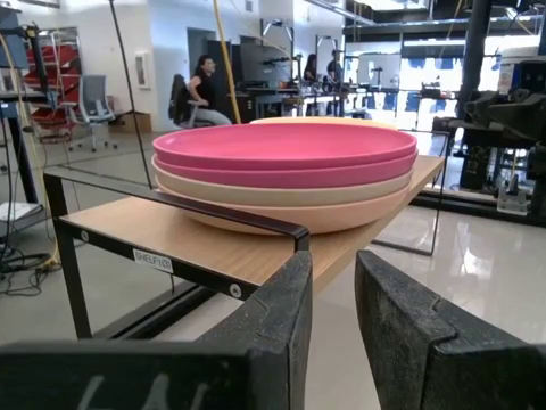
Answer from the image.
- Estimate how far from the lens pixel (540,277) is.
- approximately 18.0 inches
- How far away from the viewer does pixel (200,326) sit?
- approximately 15.1 inches
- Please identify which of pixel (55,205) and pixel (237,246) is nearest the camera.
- pixel (237,246)
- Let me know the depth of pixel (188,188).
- approximately 9.6 inches
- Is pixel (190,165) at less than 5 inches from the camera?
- no
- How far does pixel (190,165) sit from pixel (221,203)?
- approximately 1.3 inches
